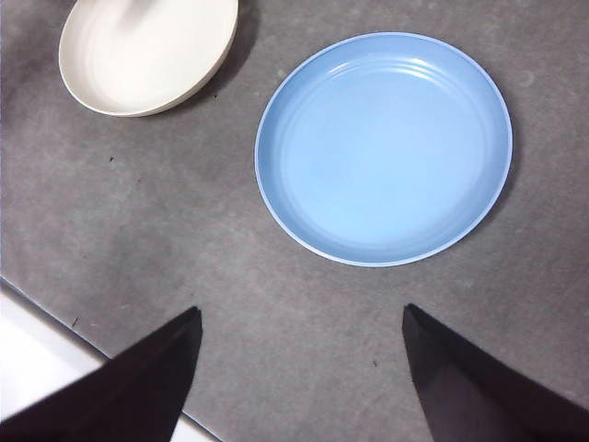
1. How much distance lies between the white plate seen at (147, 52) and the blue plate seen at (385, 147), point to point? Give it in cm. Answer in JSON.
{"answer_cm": 27}
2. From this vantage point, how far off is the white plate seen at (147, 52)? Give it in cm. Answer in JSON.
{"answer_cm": 43}
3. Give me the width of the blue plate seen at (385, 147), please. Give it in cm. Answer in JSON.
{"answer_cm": 20}
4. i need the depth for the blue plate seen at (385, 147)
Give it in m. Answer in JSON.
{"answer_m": 0.35}
